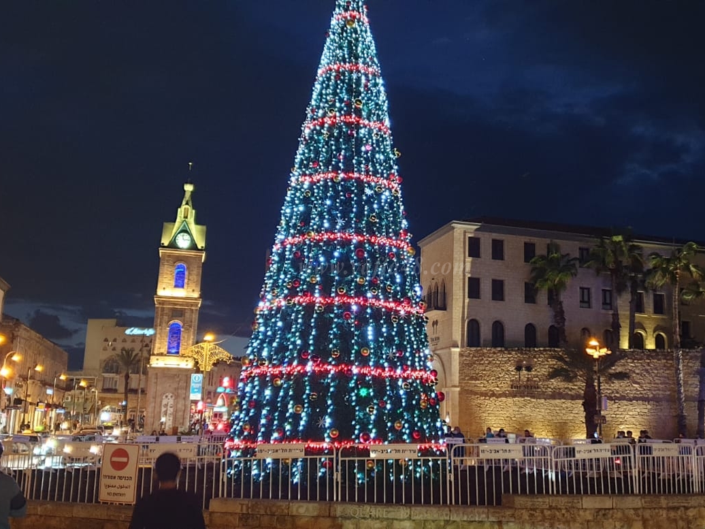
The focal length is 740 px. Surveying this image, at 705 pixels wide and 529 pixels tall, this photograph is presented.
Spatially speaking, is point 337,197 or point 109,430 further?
point 109,430

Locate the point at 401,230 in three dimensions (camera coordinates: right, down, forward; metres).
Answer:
(1.05, -0.72, 15.74)

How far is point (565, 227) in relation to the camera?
49.7 meters

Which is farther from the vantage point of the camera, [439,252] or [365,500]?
[439,252]

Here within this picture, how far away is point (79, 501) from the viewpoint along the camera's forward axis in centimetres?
1173

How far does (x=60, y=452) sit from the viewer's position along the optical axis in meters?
14.2

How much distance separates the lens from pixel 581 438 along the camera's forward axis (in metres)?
42.9

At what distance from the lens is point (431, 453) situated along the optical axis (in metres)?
14.7

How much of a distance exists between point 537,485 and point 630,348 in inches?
1382

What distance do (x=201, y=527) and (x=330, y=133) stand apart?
12.1 metres

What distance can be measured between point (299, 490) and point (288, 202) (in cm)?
676

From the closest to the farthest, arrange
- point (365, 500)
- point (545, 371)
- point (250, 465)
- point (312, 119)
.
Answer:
point (365, 500) → point (250, 465) → point (312, 119) → point (545, 371)

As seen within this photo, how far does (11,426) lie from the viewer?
192 ft

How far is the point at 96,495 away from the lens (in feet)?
40.2

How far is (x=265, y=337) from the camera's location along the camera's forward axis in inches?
602

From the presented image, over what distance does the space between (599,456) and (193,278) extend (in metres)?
61.5

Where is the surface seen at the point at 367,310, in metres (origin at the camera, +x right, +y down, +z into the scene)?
(0.30, 0.93, 15.01)

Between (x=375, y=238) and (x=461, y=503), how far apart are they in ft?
19.3

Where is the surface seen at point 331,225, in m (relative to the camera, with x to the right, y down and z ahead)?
(-0.42, -0.81, 15.27)

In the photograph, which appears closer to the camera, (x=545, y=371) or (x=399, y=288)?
(x=399, y=288)

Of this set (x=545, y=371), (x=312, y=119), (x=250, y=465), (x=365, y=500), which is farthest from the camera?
(x=545, y=371)

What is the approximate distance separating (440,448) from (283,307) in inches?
166

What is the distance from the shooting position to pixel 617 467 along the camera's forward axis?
496 inches
